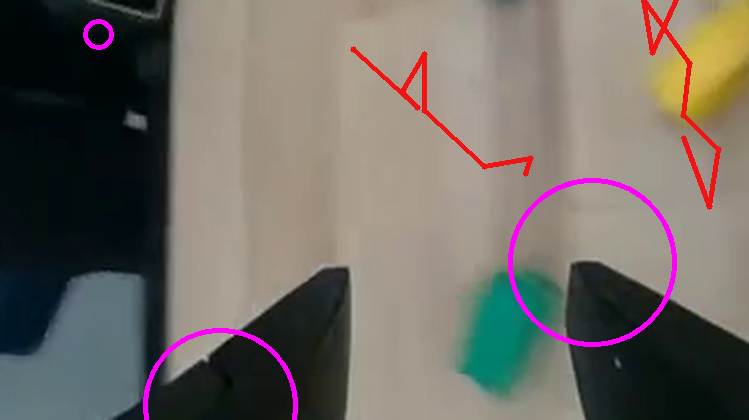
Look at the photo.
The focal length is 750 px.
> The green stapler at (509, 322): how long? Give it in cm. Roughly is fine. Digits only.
4
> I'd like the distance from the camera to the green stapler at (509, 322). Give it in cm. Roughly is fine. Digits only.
22
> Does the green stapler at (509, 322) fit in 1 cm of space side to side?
No
